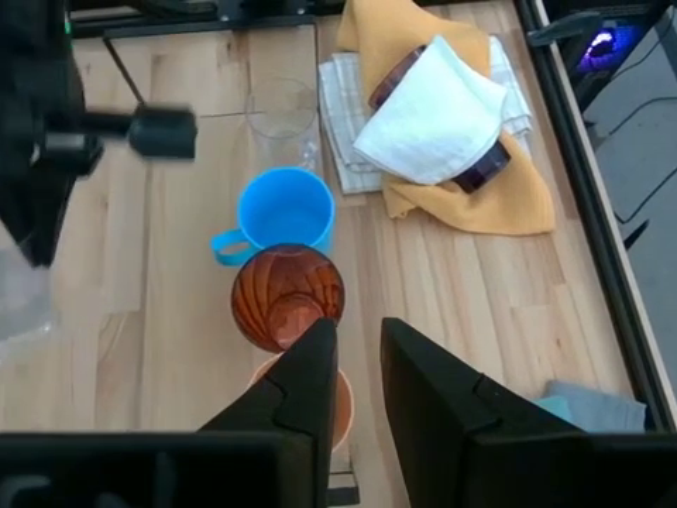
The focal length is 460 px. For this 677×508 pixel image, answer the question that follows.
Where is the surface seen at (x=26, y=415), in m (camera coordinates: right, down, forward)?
(-0.335, 0.173, 0.475)

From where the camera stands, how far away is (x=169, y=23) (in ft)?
2.128

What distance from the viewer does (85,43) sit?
2.123 ft

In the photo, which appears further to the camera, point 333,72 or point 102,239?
point 333,72

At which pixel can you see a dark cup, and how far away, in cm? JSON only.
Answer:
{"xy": [484, 170], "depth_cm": 51.1}

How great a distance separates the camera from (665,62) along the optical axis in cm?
173.0

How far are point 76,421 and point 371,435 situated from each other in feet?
1.027

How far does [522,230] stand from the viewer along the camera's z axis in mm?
550

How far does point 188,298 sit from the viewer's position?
51.9cm

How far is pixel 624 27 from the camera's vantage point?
39.67 inches

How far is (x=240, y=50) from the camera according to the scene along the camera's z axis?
2.110ft

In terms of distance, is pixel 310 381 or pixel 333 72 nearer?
pixel 310 381

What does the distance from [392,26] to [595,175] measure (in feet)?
1.007

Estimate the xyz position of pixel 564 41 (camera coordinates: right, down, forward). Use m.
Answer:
(0.315, -0.296, 0.651)

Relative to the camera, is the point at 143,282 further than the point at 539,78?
No

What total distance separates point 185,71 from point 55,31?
0.450 m

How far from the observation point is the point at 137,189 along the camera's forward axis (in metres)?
0.566

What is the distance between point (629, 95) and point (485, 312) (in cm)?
157.8
